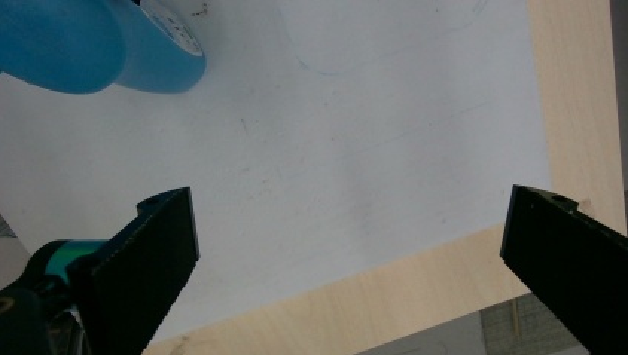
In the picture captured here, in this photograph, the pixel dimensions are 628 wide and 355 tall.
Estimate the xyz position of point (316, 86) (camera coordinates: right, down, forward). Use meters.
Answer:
(0.002, -0.080, 0.283)

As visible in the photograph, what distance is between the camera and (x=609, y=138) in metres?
0.339

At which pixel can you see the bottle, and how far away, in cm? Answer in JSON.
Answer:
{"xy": [72, 45], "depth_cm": 11.9}

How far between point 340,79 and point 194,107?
0.425 ft

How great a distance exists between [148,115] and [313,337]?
0.294 metres

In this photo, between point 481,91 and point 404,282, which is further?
point 404,282

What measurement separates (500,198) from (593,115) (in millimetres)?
130

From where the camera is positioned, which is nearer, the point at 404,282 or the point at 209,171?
the point at 209,171

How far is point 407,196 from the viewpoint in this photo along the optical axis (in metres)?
0.319

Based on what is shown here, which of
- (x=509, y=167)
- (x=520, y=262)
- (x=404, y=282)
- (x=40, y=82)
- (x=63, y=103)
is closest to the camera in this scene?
(x=520, y=262)

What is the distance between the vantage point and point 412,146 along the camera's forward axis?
305 millimetres

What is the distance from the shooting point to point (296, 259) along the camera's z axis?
0.328 m

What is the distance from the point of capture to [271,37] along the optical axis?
0.885ft

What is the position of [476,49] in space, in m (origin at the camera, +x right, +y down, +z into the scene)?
(0.145, -0.114, 0.286)

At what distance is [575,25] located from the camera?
30.9 centimetres

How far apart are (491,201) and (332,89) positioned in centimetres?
19.9

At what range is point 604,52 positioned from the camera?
0.317m

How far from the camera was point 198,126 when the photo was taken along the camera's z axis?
0.285 meters
